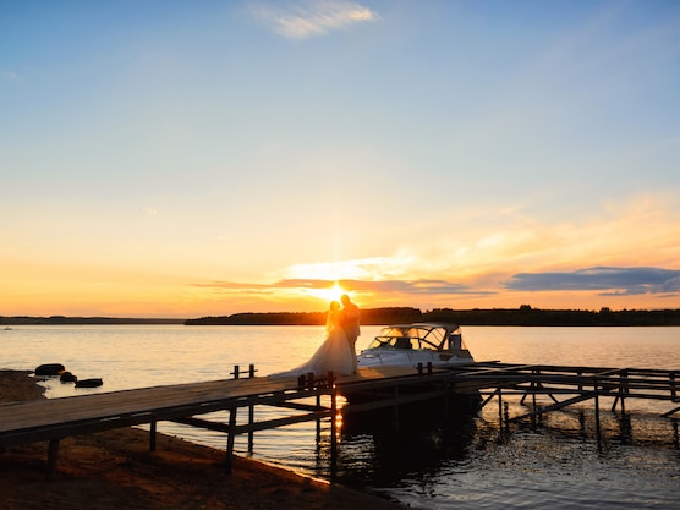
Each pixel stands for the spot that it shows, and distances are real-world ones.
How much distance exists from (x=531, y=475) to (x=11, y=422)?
12.8 metres

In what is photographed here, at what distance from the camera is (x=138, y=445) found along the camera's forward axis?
606 inches

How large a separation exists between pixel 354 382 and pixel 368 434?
15.9 feet

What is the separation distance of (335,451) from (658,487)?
851 centimetres

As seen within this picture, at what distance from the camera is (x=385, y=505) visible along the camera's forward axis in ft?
40.7

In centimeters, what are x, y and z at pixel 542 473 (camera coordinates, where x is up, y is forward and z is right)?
(-607, 1603, 560)

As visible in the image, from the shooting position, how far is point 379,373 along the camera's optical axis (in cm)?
2165

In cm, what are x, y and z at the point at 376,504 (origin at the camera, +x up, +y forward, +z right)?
(-540, 1248, 78)

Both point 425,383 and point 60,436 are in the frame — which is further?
point 425,383

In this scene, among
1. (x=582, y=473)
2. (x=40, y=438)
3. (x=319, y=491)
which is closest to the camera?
(x=40, y=438)

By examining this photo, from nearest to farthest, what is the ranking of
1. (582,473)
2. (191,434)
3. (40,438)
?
(40,438) → (582,473) → (191,434)

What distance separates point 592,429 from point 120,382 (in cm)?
3360

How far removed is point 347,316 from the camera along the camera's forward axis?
18704 mm

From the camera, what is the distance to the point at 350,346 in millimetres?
19688

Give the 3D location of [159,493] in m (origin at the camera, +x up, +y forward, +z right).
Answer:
(-4.55, 10.97, -3.43)

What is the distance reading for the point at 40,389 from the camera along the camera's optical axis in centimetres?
3578

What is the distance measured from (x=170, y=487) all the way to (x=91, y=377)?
4052 cm

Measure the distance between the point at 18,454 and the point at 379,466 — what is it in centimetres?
941

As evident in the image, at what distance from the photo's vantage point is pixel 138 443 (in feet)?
51.8

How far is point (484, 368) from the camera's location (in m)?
26.8

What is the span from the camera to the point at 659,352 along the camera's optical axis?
260 ft
